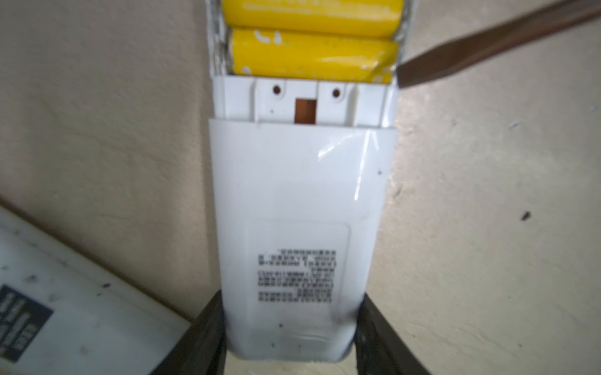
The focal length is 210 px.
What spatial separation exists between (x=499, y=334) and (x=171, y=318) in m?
0.156

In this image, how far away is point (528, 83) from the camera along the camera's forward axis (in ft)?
0.214

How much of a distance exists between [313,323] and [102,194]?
3.41 inches

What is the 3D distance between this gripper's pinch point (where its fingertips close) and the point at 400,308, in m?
0.053

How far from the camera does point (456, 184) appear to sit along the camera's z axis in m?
0.077

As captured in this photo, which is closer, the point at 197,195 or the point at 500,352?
the point at 197,195

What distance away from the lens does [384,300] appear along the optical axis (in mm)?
96

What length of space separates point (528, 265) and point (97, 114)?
17.4 centimetres

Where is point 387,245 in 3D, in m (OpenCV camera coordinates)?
(0.040, 0.025, 0.086)

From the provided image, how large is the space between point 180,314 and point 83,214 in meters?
0.056

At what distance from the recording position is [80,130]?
68mm

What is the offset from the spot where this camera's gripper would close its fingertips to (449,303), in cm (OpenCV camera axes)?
(7.5, 0.2, 0.3)

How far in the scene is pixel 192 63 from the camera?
62 mm

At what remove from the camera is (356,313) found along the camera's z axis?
0.075 meters

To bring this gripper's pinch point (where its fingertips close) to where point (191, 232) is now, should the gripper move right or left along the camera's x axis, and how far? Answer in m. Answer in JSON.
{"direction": "left", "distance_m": 0.037}

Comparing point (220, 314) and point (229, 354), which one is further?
point (229, 354)

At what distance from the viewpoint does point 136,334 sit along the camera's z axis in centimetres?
7.7

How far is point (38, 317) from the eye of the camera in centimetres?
7.1

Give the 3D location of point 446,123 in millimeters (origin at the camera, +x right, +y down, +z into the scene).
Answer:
(52, -18, 69)

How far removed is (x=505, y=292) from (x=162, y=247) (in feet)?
0.497

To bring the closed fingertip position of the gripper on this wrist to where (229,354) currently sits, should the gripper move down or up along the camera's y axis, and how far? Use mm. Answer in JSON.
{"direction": "down", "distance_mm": 31}

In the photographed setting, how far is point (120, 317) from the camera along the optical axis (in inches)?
3.01

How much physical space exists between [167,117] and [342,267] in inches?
2.82

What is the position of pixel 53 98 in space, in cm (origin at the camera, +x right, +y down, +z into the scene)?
(-7.3, -2.4, 6.5)

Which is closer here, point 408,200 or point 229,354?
point 408,200
